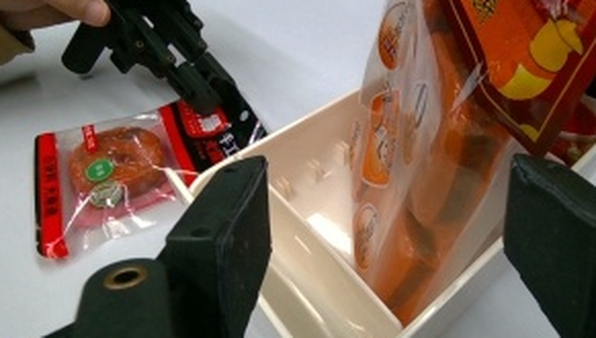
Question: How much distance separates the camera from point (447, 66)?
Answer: around 5.7 inches

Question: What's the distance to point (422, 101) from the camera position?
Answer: around 6.4 inches

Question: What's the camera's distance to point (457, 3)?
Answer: around 5.7 inches

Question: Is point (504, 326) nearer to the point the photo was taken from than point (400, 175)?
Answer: no

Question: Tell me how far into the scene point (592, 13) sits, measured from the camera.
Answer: around 3.3 inches

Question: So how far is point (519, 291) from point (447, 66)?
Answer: around 6.3 inches

